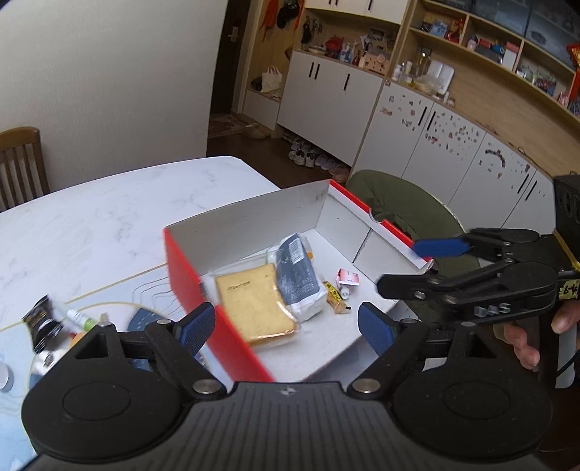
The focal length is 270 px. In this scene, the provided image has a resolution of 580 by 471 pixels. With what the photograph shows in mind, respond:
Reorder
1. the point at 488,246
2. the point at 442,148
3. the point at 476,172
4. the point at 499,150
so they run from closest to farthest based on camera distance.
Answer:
the point at 488,246 → the point at 499,150 → the point at 476,172 → the point at 442,148

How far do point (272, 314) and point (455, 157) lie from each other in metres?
1.707

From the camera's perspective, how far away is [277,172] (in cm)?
218.6

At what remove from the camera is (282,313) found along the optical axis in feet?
0.971

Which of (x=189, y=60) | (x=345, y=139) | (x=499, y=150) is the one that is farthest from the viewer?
(x=345, y=139)

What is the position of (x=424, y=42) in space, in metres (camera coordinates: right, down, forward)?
(1.046, -1.508, 1.449)

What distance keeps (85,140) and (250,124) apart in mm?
2083

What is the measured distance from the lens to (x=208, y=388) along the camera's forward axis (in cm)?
5.9

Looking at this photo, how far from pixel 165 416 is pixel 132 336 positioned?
49mm

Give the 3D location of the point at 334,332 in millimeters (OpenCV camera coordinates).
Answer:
(63, 121, 343)

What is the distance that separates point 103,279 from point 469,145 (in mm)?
1857

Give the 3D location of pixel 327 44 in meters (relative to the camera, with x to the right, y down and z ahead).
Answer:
(0.378, -1.862, 2.049)

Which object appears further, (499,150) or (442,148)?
(442,148)

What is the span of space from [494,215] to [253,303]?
1.742 meters

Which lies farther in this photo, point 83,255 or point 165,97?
point 165,97

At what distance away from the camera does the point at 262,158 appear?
231.6 centimetres

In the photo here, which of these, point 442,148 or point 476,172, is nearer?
point 476,172

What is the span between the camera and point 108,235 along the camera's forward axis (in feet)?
1.227

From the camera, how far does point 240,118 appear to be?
9.370 feet

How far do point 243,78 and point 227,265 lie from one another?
115.61 inches

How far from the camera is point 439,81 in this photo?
59.43 inches

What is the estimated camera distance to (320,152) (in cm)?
239.4

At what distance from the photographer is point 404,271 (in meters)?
0.368
